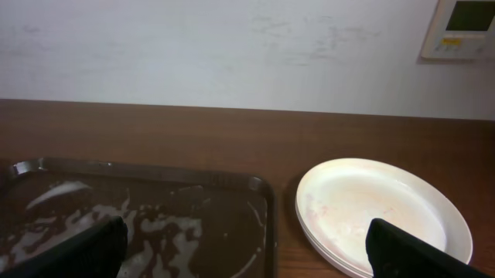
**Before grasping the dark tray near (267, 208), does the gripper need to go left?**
no

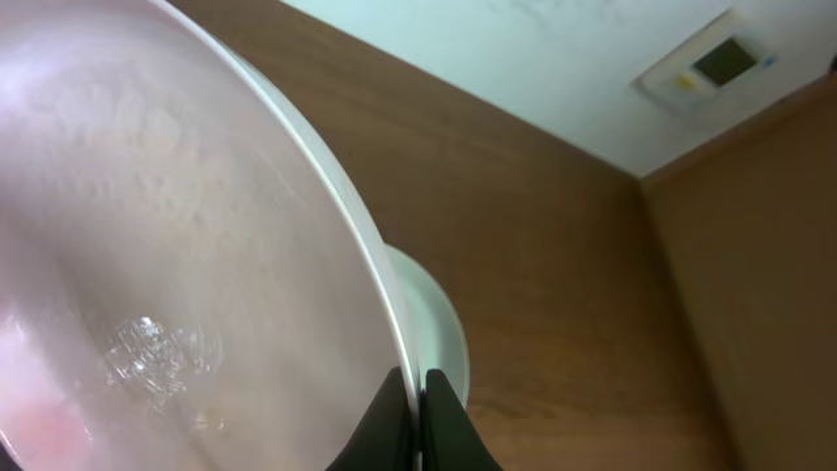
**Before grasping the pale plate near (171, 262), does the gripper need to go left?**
yes

